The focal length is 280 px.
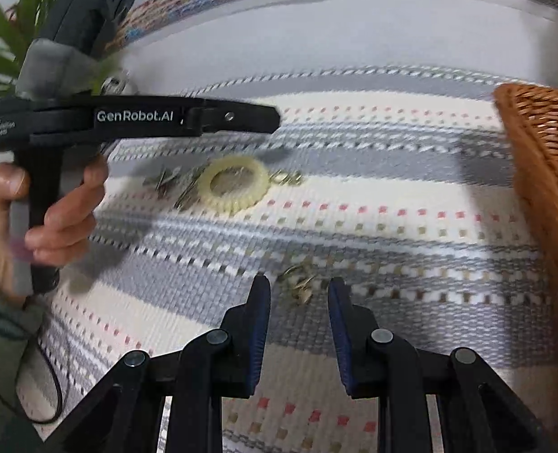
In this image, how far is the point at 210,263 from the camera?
0.178m

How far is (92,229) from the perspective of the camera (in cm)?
15.9

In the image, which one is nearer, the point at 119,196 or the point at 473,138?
the point at 473,138

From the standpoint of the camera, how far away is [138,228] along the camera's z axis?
0.223 m

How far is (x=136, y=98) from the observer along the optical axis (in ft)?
0.311

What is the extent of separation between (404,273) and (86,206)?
0.622 feet

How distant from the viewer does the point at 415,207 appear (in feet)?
0.527

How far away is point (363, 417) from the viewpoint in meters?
0.099

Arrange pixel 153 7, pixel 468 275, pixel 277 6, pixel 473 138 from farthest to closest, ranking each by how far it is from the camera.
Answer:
pixel 153 7
pixel 277 6
pixel 473 138
pixel 468 275

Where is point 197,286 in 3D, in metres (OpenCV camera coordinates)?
(-0.052, 0.039, 0.169)

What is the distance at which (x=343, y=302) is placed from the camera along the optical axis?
98 mm

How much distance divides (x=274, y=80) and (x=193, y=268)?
25.0 cm

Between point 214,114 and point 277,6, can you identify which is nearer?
point 214,114

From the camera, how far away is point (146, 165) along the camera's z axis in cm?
29.3

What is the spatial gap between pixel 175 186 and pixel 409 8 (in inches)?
12.53

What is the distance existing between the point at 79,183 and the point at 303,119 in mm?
204

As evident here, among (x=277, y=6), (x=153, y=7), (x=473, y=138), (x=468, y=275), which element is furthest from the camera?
(x=153, y=7)

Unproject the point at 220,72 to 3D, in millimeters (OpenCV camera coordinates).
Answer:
(-93, -234, 371)

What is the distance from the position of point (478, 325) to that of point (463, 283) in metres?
0.026

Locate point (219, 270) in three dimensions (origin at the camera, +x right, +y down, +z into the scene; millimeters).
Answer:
(-38, 28, 172)

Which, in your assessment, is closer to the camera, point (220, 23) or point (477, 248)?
point (477, 248)

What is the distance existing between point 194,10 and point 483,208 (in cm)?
42.2

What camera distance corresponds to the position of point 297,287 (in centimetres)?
15.1
